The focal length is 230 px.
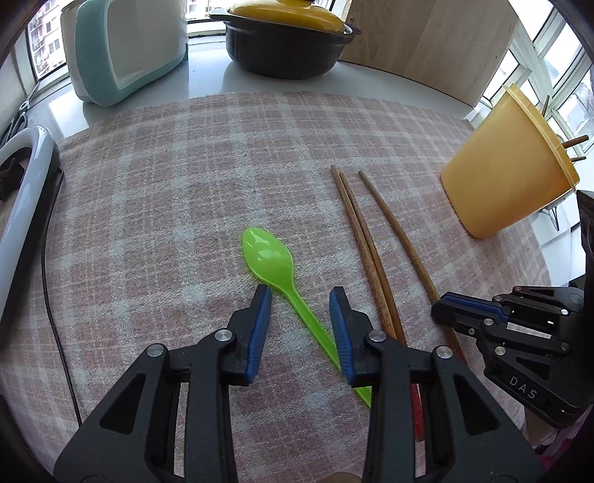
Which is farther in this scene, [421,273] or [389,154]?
[389,154]

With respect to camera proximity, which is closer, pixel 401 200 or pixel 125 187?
pixel 125 187

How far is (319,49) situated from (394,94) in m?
0.169

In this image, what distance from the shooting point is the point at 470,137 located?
0.549ft

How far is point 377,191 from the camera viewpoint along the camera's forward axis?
17.8 cm

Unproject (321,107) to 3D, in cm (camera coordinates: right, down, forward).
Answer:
(2.5, -13.4, 21.5)

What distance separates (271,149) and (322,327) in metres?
0.134

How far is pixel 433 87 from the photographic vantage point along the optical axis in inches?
15.70

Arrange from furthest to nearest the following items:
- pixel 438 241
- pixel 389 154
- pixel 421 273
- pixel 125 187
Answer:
pixel 389 154 > pixel 438 241 > pixel 421 273 > pixel 125 187

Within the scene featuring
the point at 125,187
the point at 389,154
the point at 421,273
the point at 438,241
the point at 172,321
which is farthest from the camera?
the point at 389,154

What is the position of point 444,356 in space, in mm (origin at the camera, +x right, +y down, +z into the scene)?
(53, 44, 61)

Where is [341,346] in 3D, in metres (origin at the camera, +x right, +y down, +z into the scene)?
(0.018, 0.045, 0.084)

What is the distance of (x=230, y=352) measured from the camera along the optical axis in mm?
72

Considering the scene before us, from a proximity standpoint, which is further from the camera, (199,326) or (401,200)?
(401,200)

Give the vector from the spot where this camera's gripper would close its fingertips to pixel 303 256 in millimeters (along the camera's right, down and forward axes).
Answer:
(3, -21, 11)

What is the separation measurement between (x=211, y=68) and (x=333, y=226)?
248 mm

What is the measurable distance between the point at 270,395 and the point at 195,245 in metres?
0.097

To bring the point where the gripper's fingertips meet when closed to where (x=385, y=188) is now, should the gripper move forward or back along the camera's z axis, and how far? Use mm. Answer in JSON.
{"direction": "forward", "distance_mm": 54}

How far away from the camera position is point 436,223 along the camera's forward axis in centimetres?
18.6

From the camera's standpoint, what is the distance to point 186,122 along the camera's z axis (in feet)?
0.543

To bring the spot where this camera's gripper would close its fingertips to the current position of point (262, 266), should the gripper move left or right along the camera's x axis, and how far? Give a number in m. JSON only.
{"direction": "left", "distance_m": 0.020}

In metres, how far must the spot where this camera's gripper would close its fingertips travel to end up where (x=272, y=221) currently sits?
0.048

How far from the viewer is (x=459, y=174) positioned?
185mm

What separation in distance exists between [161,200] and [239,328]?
0.338 ft

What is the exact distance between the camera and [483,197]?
0.162 m

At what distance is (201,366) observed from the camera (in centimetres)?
6.0

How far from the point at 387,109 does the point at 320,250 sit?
0.230 metres
